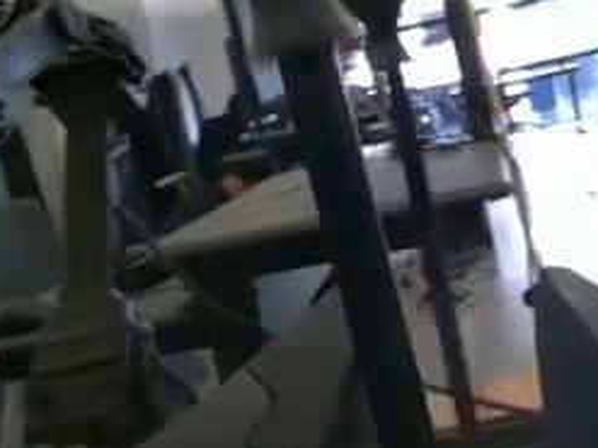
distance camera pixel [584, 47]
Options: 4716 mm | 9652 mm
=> 4716 mm
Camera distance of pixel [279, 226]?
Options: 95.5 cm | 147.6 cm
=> 95.5 cm
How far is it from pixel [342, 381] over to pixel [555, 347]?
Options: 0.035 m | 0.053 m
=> 0.035 m
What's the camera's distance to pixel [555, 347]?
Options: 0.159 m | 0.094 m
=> 0.094 m
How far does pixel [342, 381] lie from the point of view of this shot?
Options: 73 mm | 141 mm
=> 73 mm
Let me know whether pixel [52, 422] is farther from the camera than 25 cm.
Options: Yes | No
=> Yes
